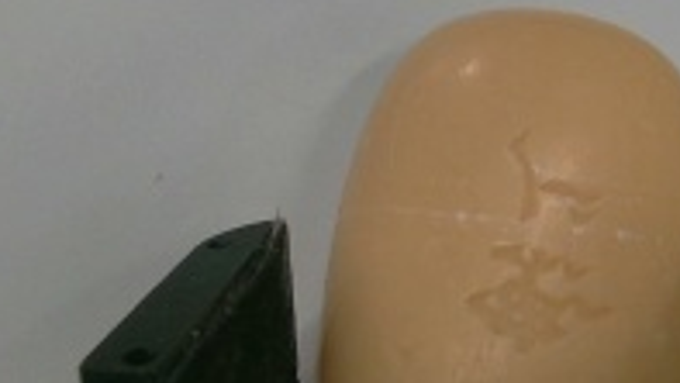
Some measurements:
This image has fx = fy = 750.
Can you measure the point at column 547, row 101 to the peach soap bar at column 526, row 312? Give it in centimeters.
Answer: Approximately 3.3 centimeters.
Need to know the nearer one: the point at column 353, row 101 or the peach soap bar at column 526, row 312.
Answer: I'd say the peach soap bar at column 526, row 312.
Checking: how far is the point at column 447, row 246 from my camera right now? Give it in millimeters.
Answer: About 100 millimeters.
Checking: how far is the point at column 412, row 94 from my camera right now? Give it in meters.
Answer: Depth: 0.115 meters.
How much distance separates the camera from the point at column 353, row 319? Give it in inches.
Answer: I'd estimate 4.0 inches.
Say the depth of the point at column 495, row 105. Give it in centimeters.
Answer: It's roughly 11.0 centimeters from the lens.
